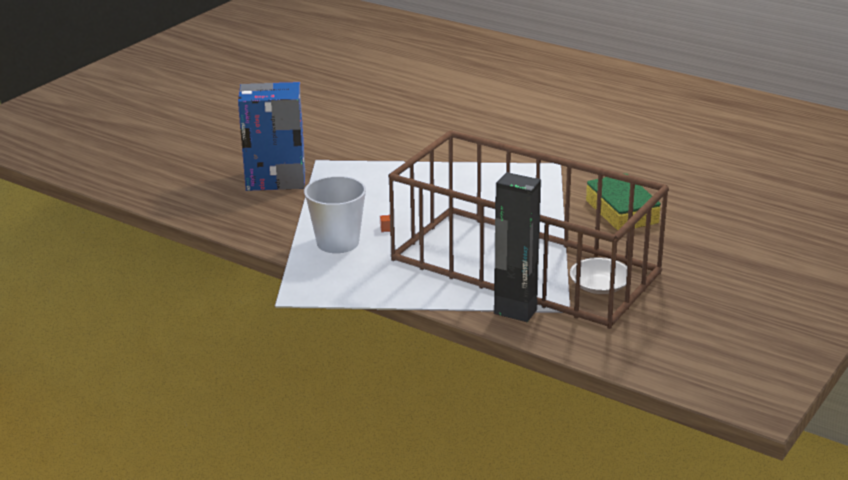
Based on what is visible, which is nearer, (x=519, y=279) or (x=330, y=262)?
(x=519, y=279)

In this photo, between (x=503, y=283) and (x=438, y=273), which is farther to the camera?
(x=438, y=273)

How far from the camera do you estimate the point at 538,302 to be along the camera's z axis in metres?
1.896

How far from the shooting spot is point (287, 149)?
2.182 metres

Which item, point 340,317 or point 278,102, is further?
point 340,317

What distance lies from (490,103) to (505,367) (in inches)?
28.74

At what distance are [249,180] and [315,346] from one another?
3.082 ft

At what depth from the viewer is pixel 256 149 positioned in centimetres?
217.9

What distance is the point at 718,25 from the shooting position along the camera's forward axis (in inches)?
99.30

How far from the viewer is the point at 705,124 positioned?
2.408m

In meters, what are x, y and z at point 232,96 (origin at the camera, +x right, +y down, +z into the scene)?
(-0.352, -0.264, 2.540)

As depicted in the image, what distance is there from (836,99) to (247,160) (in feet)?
3.456

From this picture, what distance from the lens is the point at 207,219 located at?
2135mm

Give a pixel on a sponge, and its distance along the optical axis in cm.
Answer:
(620, 201), 209.3 cm

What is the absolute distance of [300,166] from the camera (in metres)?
2.198

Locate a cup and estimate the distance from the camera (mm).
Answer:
(336,212), 1988 mm

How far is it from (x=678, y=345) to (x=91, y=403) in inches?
59.73

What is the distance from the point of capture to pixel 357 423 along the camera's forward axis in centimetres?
283.8

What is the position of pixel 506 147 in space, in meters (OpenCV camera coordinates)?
(0.120, -0.135, 2.018)
